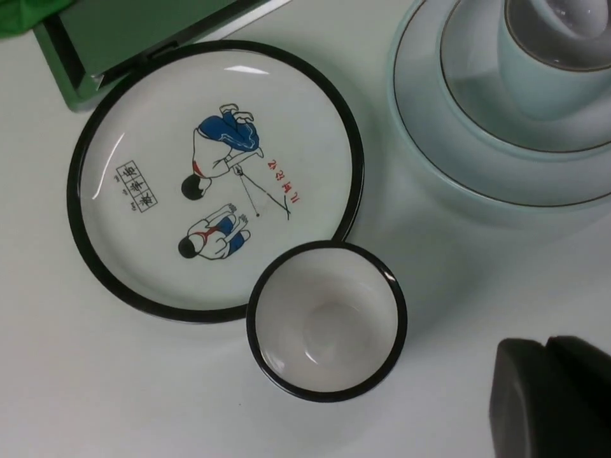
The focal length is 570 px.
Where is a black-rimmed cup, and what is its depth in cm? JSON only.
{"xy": [326, 321], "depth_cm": 33.2}
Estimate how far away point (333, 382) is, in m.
0.275
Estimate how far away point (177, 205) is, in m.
0.378
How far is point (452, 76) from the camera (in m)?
0.346
